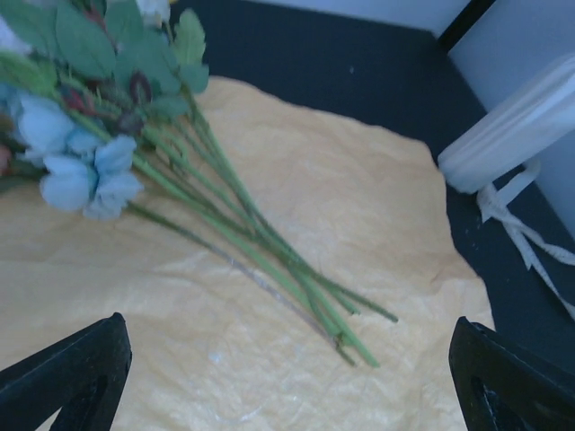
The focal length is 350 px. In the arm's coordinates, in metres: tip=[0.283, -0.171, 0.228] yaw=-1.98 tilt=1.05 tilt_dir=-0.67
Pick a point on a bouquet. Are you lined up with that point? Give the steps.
Bouquet: at (104, 125)
Where the gripper would land if it went straight down: (177, 399)
Gap right in the image ≈ -0.101 m
Gap up in the image ≈ 0.200 m
Image right, in the arm's axes = (cos(yaw), sin(yaw)) = (cos(-1.98), sin(-1.98)) = (-0.398, -0.917)
Image up, in the arm's axes = (-sin(yaw), cos(yaw)) = (0.917, -0.398)
Move = gap right × image right + gap up × image up = -0.101 × (-0.398, -0.917) + 0.200 × (0.917, -0.398) = (0.224, 0.013) m
New position = tip + move = (0.283, -0.171) + (0.224, 0.013) = (0.507, -0.158) m
Length of the move = √(0.224² + 0.013²) = 0.224 m
Lined up (within 0.02 m)? 0.224 ≥ 0.02, so no
